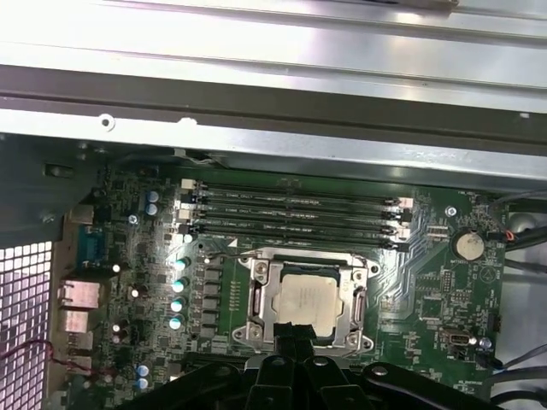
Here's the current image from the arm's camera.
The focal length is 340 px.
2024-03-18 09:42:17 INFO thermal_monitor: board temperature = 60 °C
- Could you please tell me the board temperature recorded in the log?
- 60 °C
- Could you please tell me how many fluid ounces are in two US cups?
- 16 fluid ounces
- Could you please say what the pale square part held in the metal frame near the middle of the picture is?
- It is a computer processor.
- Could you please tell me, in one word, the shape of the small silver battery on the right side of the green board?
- Round
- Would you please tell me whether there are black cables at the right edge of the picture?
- Yes, there are black cables at the right edge.
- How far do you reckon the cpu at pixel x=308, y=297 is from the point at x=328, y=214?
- 6.2 cm.
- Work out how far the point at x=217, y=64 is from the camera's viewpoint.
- 27.1 cm.
